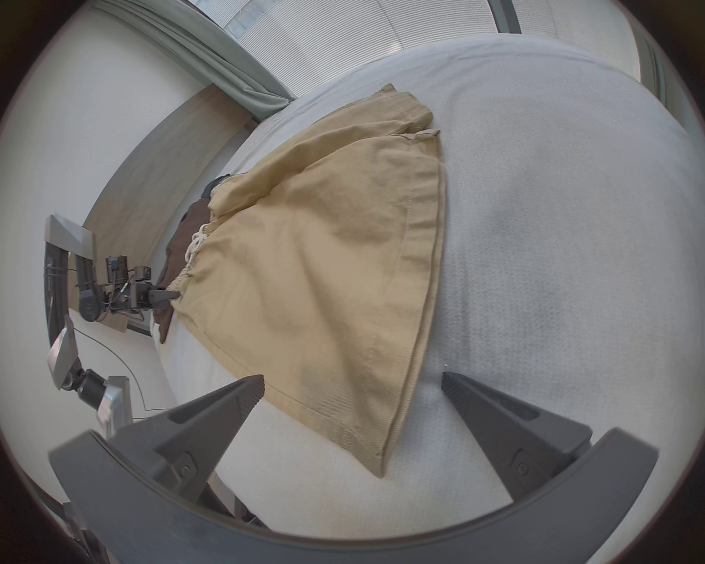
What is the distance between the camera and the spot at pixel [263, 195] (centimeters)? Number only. 24.5
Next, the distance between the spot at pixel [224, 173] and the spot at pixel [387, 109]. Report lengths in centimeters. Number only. 87.5
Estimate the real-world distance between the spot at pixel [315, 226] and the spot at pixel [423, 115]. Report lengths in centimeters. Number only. 14.8
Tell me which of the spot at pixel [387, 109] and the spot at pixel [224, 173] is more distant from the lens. spot at pixel [224, 173]
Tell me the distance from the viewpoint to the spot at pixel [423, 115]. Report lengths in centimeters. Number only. 13.5
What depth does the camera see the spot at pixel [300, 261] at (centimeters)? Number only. 15.9
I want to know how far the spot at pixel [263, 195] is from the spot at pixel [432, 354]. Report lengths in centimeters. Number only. 28.2
